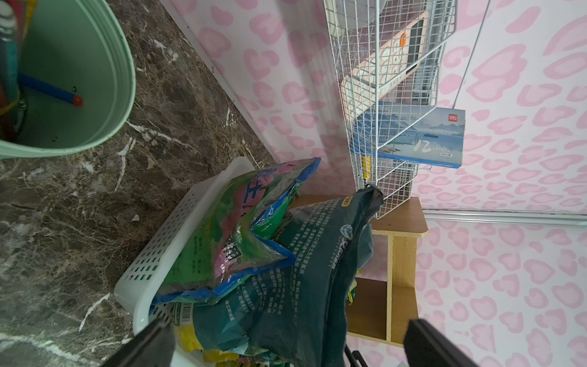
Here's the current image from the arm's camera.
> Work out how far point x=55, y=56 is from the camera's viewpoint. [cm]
Somewhere near 18.8 centimeters.
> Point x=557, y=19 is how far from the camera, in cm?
That's 36.4 centimeters.
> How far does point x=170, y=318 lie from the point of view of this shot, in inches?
I'd say 14.2 inches.
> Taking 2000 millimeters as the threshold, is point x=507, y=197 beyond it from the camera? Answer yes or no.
No
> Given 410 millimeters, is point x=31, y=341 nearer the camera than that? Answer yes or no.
Yes
